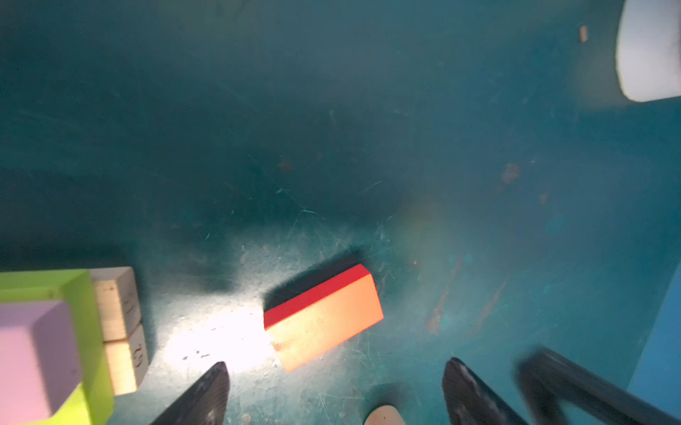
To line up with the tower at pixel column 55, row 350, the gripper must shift left.
